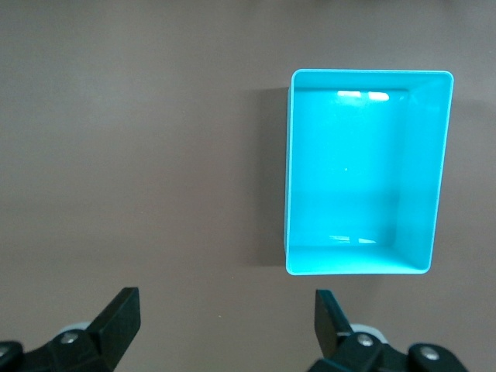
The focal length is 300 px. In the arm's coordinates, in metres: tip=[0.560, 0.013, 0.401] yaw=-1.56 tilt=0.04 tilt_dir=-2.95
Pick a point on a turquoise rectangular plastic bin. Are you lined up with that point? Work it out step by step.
Turquoise rectangular plastic bin: at (289, 171)
Where the gripper would land: (240, 186)
Gap right in the image ~ 0.076 m
Gap up in the image ~ 0.036 m
Image right, in the arm's axes = (cos(yaw), sin(yaw)) = (cos(-1.56), sin(-1.56)) = (0.011, -1.000)
Image up, in the arm's axes = (-sin(yaw), cos(yaw)) = (1.000, 0.011)
Move = gap right * image right + gap up * image up = 0.076 * (0.011, -1.000) + 0.036 * (1.000, 0.011) = (0.037, -0.076) m
Goal = tip + move = (0.560, 0.013) + (0.037, -0.076) = (0.597, -0.063) m
Length of the move = sqrt(0.037**2 + (-0.076)**2) = 0.085 m
Lined up (within 0.02 m)? 0.085 >= 0.02, so no
